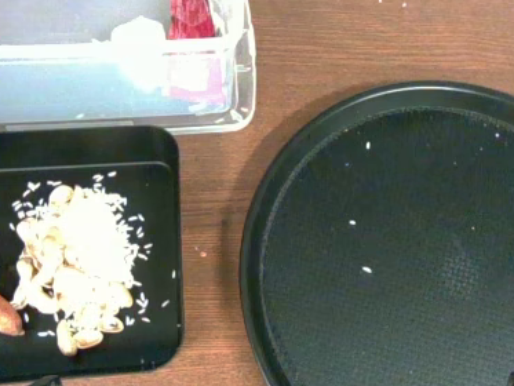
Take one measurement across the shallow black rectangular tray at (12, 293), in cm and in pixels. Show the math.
Physical size ≈ 18.8 cm
Opposite edges: (6, 134), (16, 379)
Size in pixels = √((16 - 6)² + (379 - 134)²) = 245 px
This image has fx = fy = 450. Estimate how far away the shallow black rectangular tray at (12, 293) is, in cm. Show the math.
Depth = focal length × physical size / size in pixels = 450 × 18.8 / 245 = 34.5 cm
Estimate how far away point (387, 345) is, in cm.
34.7
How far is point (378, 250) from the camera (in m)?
0.37
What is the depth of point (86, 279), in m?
0.33
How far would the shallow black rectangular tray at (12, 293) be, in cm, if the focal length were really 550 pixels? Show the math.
Depth = focal length × physical size / size in pixels = 550 × 18.8 / 245 = 42.2 cm
